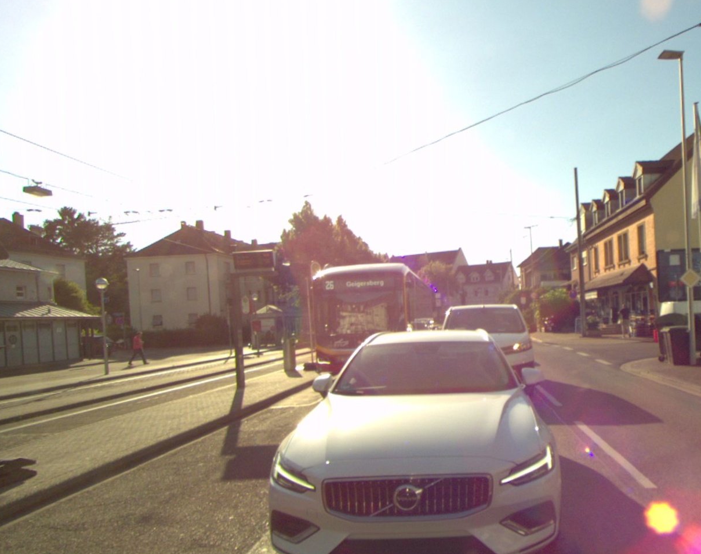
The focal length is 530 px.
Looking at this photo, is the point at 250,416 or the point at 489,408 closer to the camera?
the point at 489,408

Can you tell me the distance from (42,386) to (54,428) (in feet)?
33.9

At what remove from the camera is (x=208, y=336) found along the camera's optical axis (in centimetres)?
5433

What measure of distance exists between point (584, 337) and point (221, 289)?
146 ft

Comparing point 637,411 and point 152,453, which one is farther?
point 637,411

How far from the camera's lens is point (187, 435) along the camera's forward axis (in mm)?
8551

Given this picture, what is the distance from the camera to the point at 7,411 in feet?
48.2

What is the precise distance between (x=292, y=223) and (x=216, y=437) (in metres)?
52.6

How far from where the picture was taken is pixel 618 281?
28.5 metres

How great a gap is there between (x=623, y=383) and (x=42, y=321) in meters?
31.3

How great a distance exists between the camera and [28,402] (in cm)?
1644

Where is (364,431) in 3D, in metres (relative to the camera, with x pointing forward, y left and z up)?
(3.54, -0.13, -1.04)

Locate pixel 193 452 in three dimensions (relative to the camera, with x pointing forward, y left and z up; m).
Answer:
(7.98, 2.09, -2.51)

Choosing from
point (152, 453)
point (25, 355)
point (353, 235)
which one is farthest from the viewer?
point (353, 235)

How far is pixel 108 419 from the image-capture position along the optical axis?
38.9 ft

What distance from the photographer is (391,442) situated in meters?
3.35

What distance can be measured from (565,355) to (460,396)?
52.9ft

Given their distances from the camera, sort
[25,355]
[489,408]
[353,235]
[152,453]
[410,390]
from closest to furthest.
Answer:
[489,408] < [410,390] < [152,453] < [25,355] < [353,235]

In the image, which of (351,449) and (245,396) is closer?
(351,449)

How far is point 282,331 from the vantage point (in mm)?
48689

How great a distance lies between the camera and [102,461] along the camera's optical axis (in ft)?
23.7

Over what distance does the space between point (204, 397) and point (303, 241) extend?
43983mm

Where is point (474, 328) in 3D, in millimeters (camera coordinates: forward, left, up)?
(11541, -2870, -1140)
